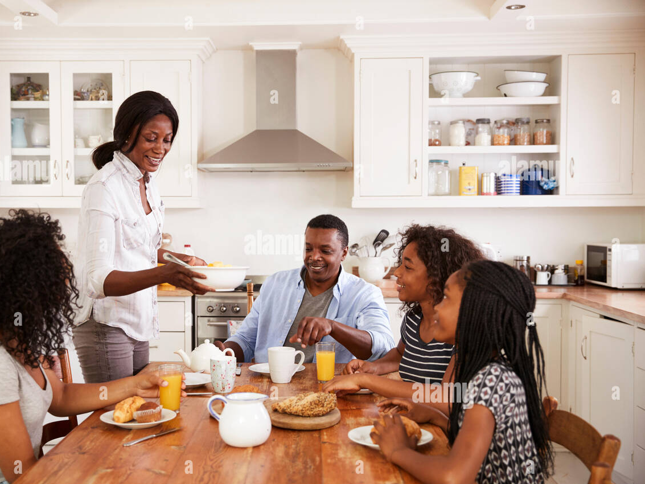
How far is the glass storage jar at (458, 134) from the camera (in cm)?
388.1
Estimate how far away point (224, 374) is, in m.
1.710
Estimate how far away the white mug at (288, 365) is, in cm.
182.7
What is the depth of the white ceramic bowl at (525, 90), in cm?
381.2
